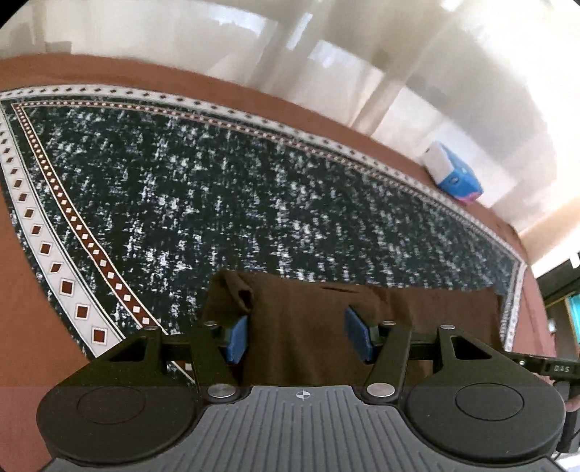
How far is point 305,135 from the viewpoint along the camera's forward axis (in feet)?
1.130

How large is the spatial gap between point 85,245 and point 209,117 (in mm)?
201

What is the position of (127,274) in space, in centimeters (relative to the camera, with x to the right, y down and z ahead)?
(-12.2, 1.9, 16.2)

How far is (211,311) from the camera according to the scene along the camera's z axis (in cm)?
17.5

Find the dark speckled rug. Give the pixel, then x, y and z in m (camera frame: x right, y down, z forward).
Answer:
(181, 189), at (-0.104, -0.050, 0.216)

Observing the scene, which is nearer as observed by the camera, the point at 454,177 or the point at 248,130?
the point at 248,130

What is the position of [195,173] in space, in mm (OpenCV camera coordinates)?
(-97, -69, 232)

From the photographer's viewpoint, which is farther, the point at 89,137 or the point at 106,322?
the point at 89,137

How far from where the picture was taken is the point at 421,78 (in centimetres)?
37.4

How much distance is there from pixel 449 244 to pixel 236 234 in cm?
33.9

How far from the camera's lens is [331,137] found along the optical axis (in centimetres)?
38.4

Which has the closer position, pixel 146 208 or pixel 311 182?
pixel 146 208

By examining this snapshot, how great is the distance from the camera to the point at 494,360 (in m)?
0.061

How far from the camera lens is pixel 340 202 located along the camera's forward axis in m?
0.305

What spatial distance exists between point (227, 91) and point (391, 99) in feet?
0.900

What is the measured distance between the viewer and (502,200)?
64.5 cm

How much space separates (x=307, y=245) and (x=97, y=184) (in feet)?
0.653

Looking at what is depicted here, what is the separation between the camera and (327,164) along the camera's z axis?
0.331 meters
